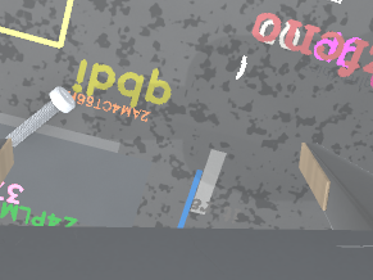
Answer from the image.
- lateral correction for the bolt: Left by 1.9 inches.
